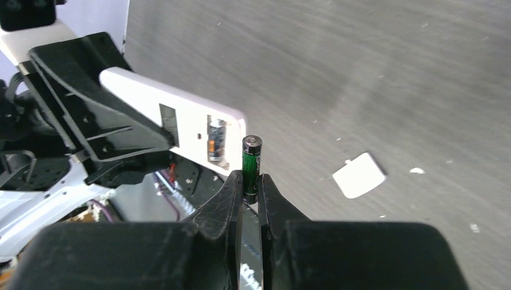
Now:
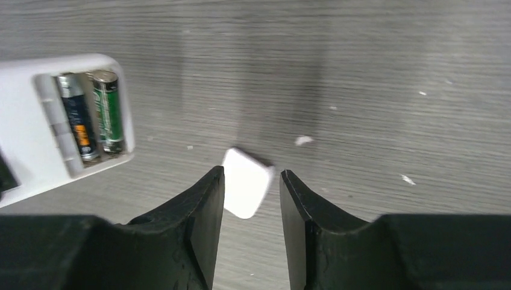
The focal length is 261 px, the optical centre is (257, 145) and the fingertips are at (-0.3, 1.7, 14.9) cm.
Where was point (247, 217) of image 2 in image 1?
[352, 198]
